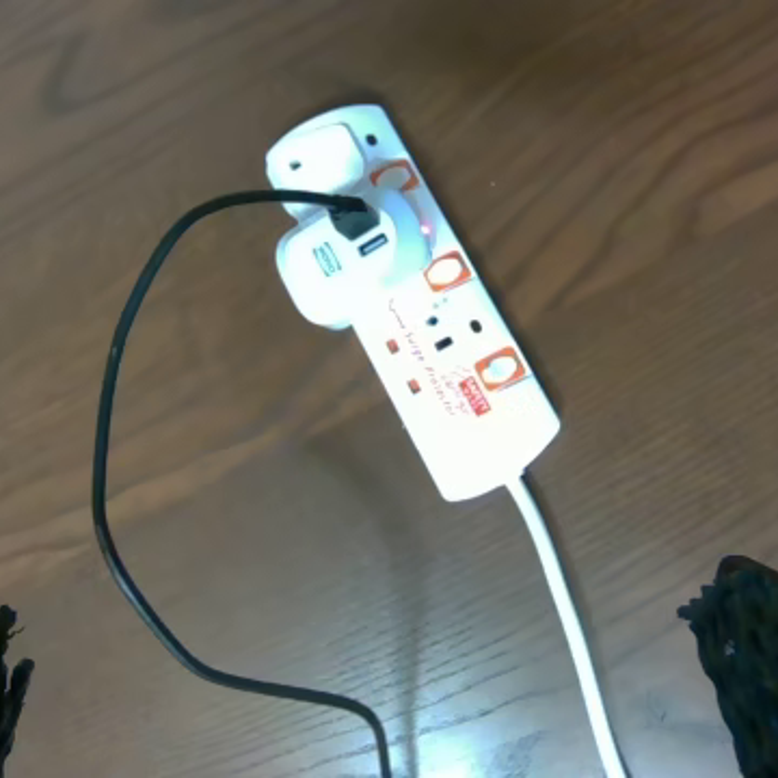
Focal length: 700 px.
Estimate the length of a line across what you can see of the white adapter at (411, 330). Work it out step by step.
Actual size ≈ 20.6 cm
Endpoints: (294, 128), (501, 485)
Apparent size = √((501 − 294)² + (485 − 128)²) = 413 px
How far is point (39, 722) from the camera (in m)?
0.41
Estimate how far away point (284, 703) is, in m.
0.38
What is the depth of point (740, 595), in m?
0.08
